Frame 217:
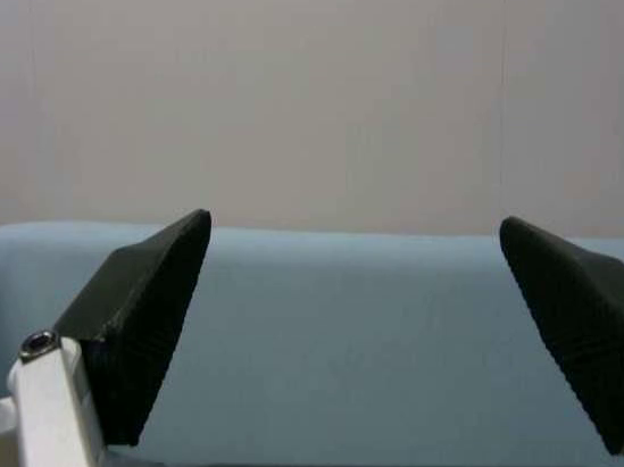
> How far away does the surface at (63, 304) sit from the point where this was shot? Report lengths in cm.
approx. 46.4 centimetres
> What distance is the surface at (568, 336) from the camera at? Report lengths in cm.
approx. 9.3 centimetres
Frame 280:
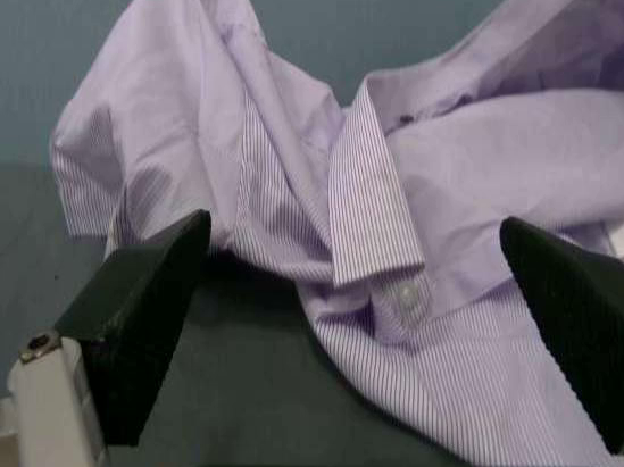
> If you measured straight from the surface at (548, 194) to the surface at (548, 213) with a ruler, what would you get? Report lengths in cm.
approx. 1.2 centimetres
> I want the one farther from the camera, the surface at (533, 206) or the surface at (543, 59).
the surface at (543, 59)
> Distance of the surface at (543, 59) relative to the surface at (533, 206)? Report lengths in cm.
approx. 11.3 centimetres
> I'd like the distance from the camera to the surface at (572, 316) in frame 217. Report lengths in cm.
approx. 9.1 centimetres
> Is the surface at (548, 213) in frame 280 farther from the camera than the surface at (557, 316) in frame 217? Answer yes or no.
yes
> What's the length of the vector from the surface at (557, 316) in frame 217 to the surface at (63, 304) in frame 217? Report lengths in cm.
approx. 52.6 centimetres
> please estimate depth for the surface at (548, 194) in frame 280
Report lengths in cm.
approx. 23.7 centimetres
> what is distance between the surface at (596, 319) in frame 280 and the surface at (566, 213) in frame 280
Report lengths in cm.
approx. 18.1 centimetres
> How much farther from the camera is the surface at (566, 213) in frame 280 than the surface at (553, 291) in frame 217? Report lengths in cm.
13.3 centimetres
